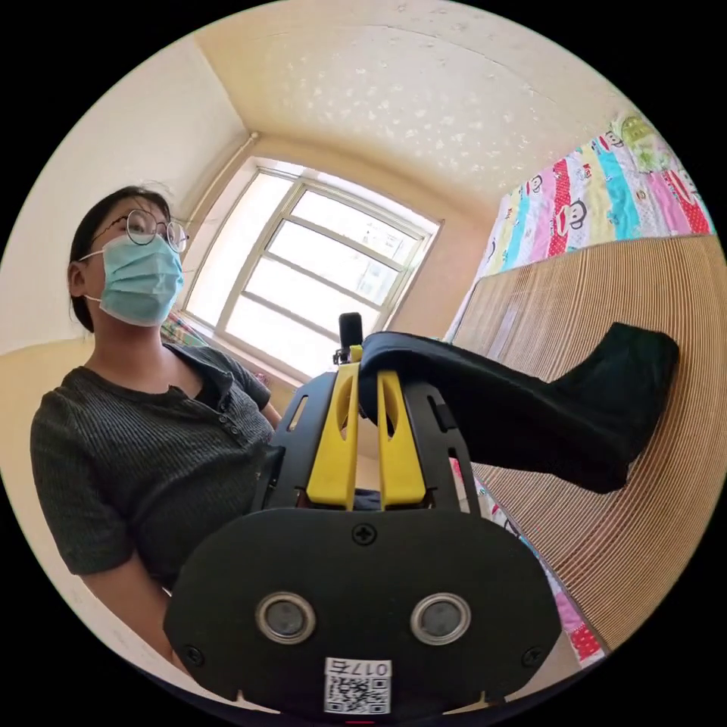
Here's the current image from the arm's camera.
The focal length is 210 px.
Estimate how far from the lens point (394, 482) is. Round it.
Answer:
0.06 m
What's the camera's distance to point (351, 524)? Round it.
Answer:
0.05 m
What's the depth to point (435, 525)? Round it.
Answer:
0.04 m
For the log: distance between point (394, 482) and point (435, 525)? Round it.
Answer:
0.02 m
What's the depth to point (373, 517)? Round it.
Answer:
0.05 m
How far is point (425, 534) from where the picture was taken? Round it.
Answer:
0.04 m
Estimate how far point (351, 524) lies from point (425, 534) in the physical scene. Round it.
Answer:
0.02 m
